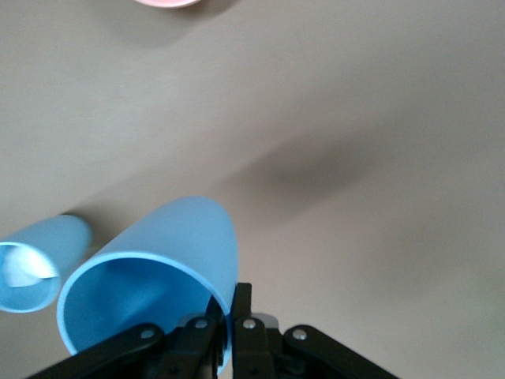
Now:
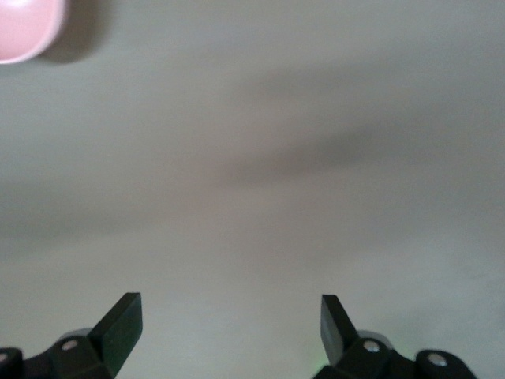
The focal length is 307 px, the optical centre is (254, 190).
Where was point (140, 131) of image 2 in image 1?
[299, 59]
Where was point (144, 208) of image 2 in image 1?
[314, 146]
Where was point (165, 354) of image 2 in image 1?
[355, 327]
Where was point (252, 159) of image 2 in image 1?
[416, 57]
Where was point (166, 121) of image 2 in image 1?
[323, 41]
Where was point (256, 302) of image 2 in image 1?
[447, 235]
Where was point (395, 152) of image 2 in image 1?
out of view
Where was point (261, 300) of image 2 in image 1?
[452, 231]
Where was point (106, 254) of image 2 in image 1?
[281, 213]
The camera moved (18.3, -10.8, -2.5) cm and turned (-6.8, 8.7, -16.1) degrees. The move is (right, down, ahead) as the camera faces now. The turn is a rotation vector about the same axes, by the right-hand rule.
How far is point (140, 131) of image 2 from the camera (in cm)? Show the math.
In image 1: (299, 59)
Lens distortion: small
Corrected for the turn = (299, 59) rotated by (6.8, -8.7, 16.1) degrees = (295, 29)
Parallax in x = 295 - 140 = 155 px
Pixels from centre = 295 - 254 = 41 px
Depth = (focal length * move right - pixels from centre * move ahead) / parallax = (307 * 18.3 - 41 * (-2.5)) / 155 = (5618.1 - (-102.5)) / 155 = 5720.6 / 155 = 36.9 cm
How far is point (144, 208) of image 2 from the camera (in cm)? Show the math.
In image 1: (314, 146)
Lens distortion: small
Corrected for the turn = (314, 146) rotated by (6.8, -8.7, 16.1) degrees = (283, 122)
Parallax in x = 283 - 144 = 139 px
Pixels from centre = 283 - 254 = 29 px
Depth = (focal length * move right - pixels from centre * move ahead) / parallax = (307 * 18.3 - 29 * (-2.5)) / 139 = (5618.1 - (-72.5)) / 139 = 5690.6 / 139 = 40.9 cm
